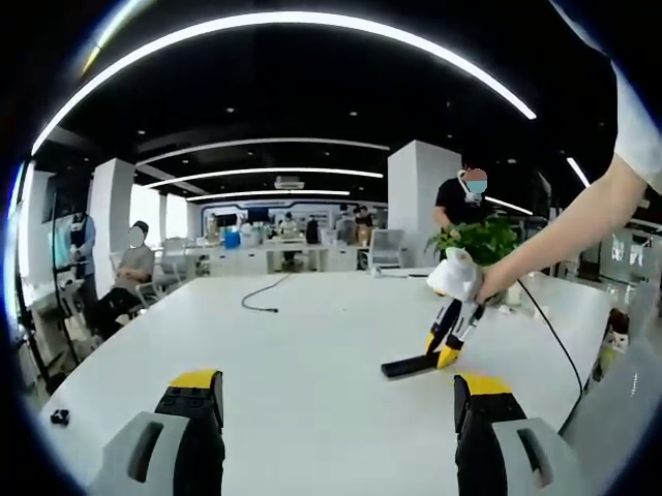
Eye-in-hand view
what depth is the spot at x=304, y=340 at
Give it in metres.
Around 0.46 m.

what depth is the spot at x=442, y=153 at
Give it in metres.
Around 2.82 m.

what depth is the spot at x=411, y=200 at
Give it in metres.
Around 3.04 m.

